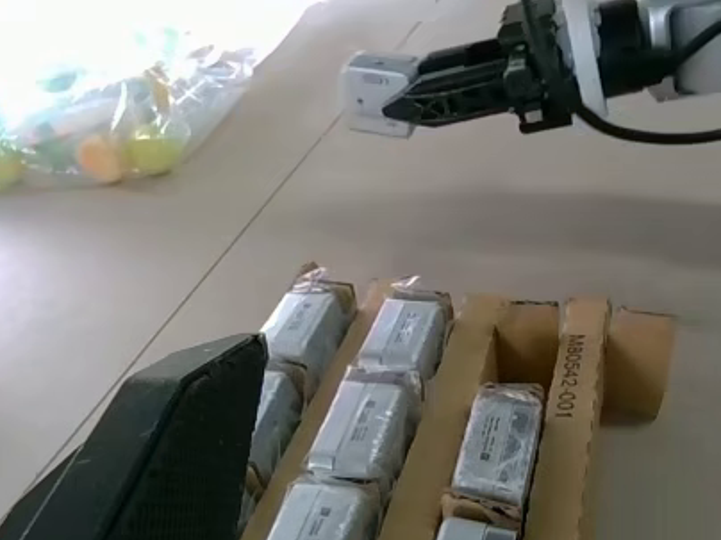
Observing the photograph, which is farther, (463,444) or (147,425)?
(463,444)

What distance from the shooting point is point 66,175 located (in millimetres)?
496

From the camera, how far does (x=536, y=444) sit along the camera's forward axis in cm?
22.1

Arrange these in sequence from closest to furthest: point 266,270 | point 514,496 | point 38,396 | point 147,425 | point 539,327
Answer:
point 147,425 → point 514,496 → point 539,327 → point 38,396 → point 266,270

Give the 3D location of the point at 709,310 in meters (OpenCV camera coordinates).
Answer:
(0.162, 0.019, 0.311)

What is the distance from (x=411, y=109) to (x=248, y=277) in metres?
0.125

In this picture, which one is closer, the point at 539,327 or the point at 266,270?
the point at 539,327

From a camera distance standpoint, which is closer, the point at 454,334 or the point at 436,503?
the point at 436,503

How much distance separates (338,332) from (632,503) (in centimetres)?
13.0

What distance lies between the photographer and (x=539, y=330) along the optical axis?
27.1 centimetres

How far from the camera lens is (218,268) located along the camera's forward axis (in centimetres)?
40.4

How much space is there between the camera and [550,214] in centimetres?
39.0

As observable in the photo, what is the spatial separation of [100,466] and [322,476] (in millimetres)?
159

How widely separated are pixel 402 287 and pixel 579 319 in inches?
2.80

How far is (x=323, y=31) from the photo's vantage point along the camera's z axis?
69.4cm

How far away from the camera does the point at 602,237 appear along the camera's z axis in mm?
366

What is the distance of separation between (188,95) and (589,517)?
398mm

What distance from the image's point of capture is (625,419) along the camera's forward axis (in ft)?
0.887

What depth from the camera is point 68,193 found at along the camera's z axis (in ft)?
1.654

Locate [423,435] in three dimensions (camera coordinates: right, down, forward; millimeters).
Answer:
(22, 57, 240)

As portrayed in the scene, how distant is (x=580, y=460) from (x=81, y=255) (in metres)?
0.330

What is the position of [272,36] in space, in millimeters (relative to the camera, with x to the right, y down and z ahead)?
(-77, -209, 655)

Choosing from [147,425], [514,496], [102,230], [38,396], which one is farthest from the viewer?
[102,230]
